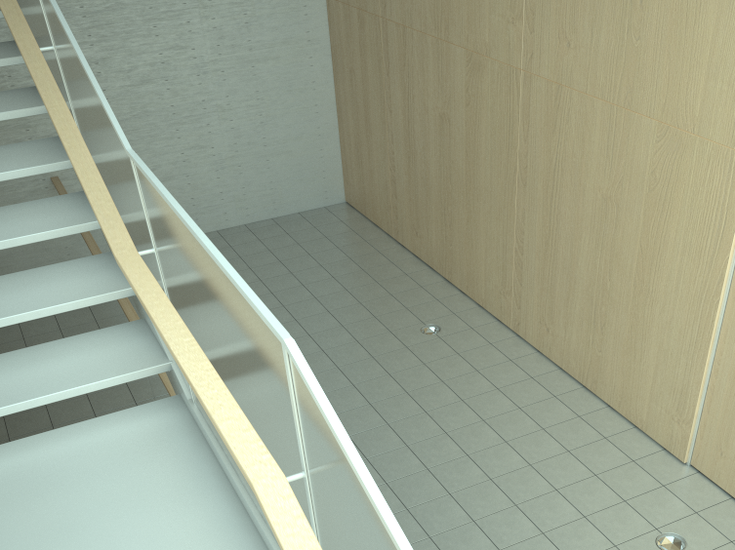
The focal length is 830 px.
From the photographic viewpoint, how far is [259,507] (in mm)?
2860

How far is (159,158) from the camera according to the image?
31.0 feet

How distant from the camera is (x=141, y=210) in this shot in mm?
3358

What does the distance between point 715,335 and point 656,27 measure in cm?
176

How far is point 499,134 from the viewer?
7.02 m

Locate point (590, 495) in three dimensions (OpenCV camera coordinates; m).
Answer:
(1.47, 1.40, 5.29)

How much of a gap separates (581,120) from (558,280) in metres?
1.17

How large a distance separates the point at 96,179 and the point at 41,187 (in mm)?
5991

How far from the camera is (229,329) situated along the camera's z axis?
2.44 metres

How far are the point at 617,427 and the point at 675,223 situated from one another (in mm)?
1537

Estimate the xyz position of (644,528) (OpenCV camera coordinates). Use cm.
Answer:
(175, 153, 496)

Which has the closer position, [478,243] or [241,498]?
[241,498]

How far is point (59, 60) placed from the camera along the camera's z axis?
4339mm

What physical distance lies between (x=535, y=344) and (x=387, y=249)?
2.55 meters

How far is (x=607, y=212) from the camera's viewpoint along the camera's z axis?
5.90 metres

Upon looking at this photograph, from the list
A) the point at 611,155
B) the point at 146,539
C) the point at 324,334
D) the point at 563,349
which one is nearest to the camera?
the point at 146,539

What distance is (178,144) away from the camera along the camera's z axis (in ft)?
31.1

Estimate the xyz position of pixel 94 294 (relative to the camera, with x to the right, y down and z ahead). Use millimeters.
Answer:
(-1260, 102, 4075)

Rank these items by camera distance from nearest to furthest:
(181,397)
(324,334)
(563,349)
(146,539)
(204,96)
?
(146,539) → (181,397) → (563,349) → (324,334) → (204,96)

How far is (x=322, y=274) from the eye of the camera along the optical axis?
28.6 feet

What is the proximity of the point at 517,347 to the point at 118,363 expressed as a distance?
411cm

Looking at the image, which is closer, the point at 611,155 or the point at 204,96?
the point at 611,155
